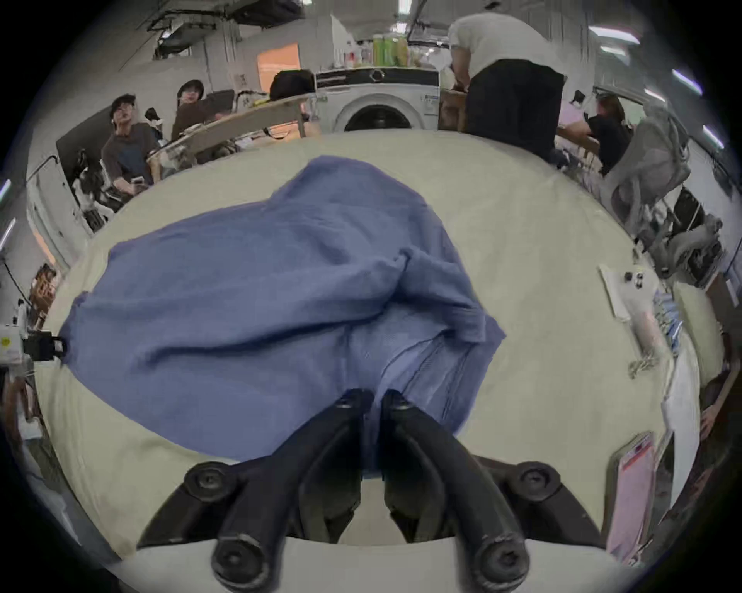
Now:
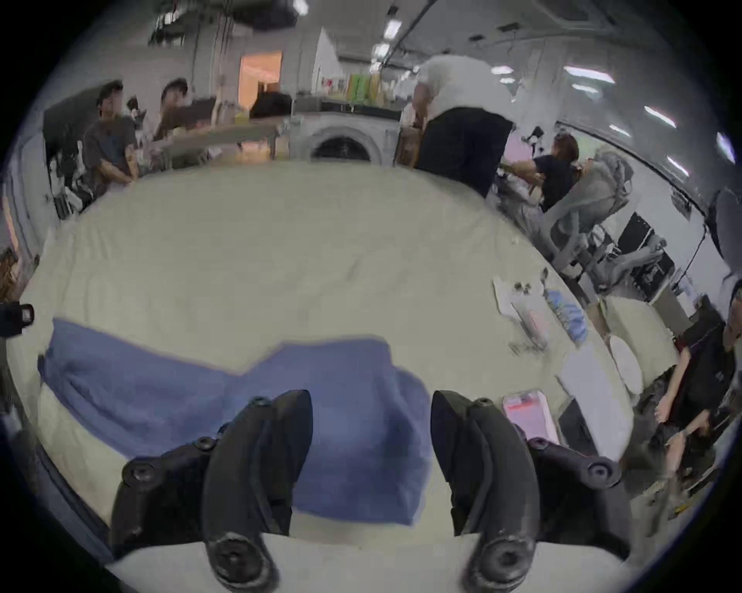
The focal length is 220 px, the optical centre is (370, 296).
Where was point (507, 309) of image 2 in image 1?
[621, 310]
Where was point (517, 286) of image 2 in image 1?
[627, 277]
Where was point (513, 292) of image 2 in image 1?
[622, 285]
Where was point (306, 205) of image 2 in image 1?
hidden
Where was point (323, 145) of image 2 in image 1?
[356, 117]
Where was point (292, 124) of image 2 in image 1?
[318, 100]
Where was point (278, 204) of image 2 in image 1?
hidden
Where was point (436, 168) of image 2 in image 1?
[489, 131]
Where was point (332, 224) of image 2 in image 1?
hidden
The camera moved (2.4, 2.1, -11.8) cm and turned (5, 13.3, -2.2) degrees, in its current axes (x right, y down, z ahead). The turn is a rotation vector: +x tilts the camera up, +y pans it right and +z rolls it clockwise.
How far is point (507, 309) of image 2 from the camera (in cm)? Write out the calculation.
In image 1: (621, 310)
Lens distortion: too large to triangulate
Depth ≈ 32.2 cm
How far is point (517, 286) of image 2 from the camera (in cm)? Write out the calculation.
In image 1: (627, 277)
Lens distortion: too large to triangulate
Depth ≈ 33.8 cm
